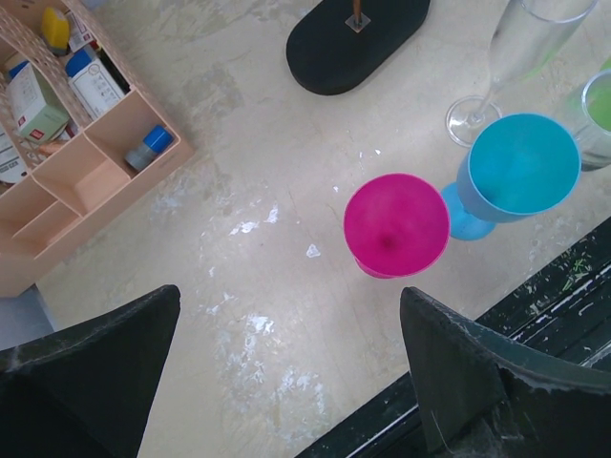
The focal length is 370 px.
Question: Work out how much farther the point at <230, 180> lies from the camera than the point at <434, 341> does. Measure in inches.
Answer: Roughly 15.3 inches.

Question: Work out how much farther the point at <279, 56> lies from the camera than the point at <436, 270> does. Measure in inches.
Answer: Roughly 3.0 inches.

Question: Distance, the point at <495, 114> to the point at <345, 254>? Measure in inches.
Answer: Around 10.1 inches, point to point.

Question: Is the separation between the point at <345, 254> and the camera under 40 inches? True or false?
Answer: True

